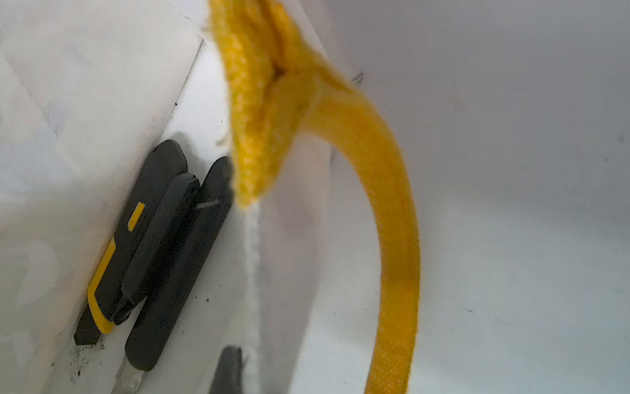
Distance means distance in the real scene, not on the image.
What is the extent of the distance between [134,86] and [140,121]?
0.083 feet

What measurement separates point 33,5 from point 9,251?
0.456ft

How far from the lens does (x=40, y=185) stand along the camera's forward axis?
221 mm

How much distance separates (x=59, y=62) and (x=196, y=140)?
0.403 feet

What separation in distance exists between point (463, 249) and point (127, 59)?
24.3 cm

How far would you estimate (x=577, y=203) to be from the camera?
0.894ft

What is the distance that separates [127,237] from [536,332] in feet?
0.84

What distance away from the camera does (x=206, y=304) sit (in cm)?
28.5

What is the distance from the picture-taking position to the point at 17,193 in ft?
0.69

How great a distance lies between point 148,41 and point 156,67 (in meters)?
0.02

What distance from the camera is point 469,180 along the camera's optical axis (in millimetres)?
283

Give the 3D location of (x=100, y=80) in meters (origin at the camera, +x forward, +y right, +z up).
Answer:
(0.230, -0.137, 0.069)

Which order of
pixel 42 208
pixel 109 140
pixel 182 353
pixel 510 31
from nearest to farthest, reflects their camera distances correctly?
pixel 42 208 → pixel 109 140 → pixel 182 353 → pixel 510 31

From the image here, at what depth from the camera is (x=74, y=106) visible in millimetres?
221

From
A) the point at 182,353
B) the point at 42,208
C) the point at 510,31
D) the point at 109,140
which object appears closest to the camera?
the point at 42,208

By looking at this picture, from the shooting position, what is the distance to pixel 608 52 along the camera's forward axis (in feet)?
0.95

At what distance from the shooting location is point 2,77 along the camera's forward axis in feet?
0.58

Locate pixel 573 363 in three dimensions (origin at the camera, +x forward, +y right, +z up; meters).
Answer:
(0.256, 0.133, -0.080)

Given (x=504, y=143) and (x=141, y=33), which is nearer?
(x=141, y=33)

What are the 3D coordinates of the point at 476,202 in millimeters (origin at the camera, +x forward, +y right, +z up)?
(279, 98, -1)

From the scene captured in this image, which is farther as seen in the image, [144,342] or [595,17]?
[595,17]

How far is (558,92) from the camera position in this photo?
28.8 cm
